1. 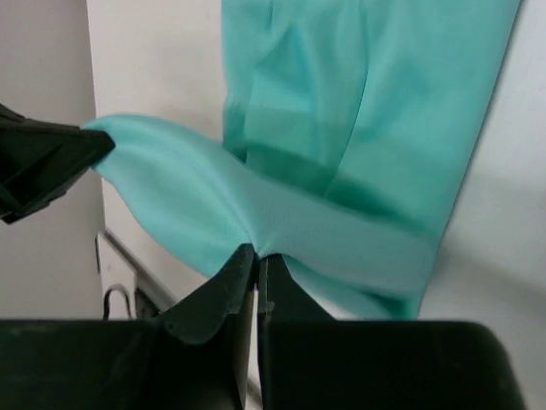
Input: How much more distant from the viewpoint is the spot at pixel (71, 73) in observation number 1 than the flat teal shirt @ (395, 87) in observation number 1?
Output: 42.6 cm
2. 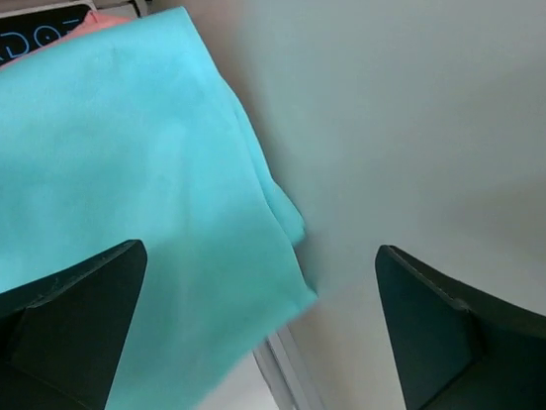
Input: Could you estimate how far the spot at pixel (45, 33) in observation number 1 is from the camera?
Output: 63.0 cm
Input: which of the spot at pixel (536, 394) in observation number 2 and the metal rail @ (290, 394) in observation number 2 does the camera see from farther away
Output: the metal rail @ (290, 394) in observation number 2
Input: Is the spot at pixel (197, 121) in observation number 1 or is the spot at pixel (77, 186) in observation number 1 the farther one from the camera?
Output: the spot at pixel (77, 186) in observation number 1
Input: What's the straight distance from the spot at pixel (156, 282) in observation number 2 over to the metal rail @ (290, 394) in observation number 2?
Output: 13.7 cm
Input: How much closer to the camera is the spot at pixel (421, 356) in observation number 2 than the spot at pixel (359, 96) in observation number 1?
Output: 16.7 cm
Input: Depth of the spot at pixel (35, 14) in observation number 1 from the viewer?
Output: 61.4 cm
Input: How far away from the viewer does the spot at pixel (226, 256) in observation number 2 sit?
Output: 25.4 cm
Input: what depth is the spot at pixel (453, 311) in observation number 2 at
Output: 8.7 cm
